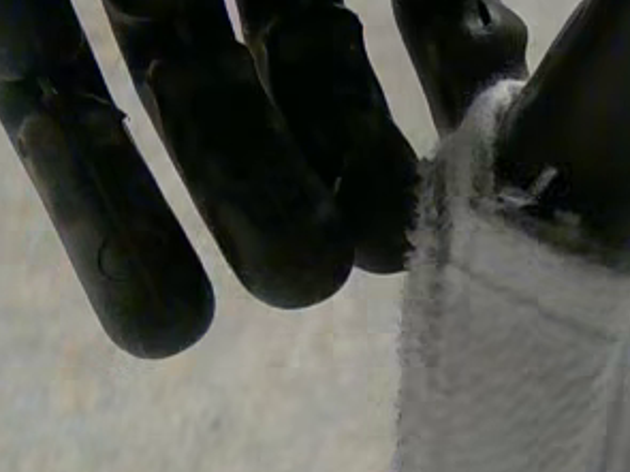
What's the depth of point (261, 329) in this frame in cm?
67.8 cm
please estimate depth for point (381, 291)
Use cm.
71.2 cm
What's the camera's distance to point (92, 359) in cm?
63.9 cm
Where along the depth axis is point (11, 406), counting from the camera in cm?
62.0 cm
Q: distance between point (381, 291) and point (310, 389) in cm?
10.3 cm
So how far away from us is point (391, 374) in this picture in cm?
71.0 cm
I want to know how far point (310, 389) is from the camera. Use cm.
68.6 cm
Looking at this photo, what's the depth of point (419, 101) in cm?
73.4 cm
